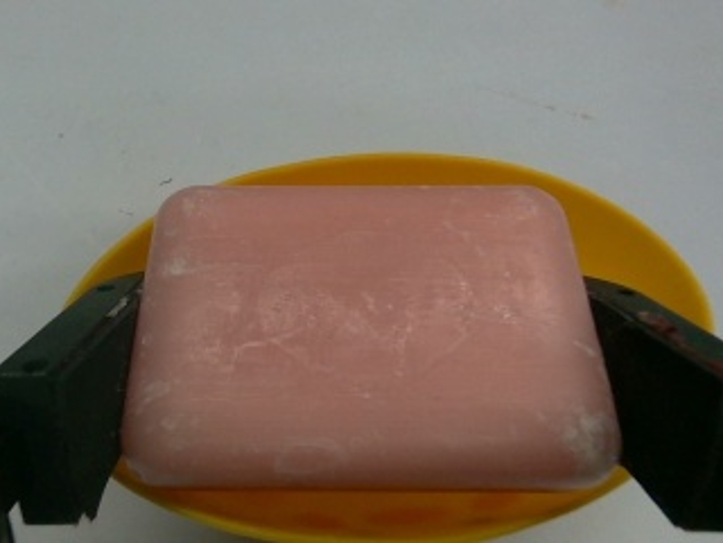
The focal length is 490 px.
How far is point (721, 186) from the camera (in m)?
0.18
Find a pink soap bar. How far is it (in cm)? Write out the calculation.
Location: (369, 356)
Edges: (370, 186), (370, 487)
Size in the image = 487 - 186 = 301 px
True size ≈ 4.3 cm
Distance = focal length × true size / size in the image = 490 × 4.3 / 301 = 7.0 cm
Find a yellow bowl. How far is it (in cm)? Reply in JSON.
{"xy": [629, 256], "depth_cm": 10.4}
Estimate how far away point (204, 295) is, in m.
0.07
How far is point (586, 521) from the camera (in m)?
0.13
